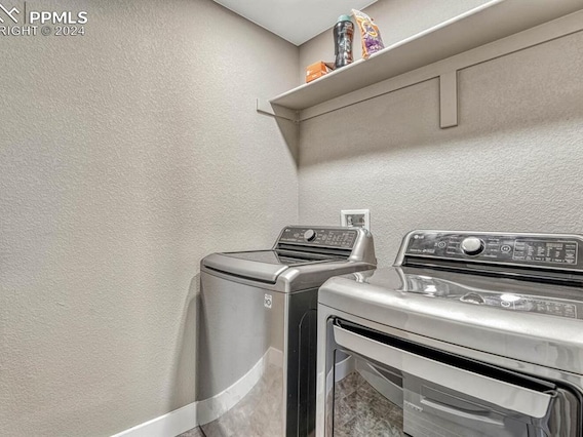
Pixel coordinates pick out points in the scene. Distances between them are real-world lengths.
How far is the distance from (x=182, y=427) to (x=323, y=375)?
41.3 inches

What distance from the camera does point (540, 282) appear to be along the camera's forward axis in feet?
3.04

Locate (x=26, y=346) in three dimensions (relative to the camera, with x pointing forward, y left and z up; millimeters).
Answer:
(1138, 983, -473)

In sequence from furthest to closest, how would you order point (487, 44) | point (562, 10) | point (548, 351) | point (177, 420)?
1. point (177, 420)
2. point (487, 44)
3. point (562, 10)
4. point (548, 351)

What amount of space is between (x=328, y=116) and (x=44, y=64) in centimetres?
139

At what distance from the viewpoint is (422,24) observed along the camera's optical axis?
1489 mm

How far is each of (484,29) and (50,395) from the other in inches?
84.9

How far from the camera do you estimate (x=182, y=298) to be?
60.3 inches

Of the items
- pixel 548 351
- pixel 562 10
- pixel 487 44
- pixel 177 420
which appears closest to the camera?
pixel 548 351

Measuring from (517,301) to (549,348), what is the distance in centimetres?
20

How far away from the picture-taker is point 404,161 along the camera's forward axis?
155 cm

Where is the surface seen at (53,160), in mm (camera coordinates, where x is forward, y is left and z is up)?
(1199, 927, 226)

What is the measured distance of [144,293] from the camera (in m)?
1.42

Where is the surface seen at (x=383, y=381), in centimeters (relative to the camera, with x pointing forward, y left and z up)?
(78, -23, -40)

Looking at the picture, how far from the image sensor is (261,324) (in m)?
1.08

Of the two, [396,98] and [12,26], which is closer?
[12,26]

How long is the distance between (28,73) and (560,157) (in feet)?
6.51

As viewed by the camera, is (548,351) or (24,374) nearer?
(548,351)

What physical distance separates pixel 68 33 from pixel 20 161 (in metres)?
0.56

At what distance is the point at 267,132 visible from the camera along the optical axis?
75.1 inches

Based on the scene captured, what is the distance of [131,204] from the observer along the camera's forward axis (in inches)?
54.7

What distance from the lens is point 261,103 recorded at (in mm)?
1866
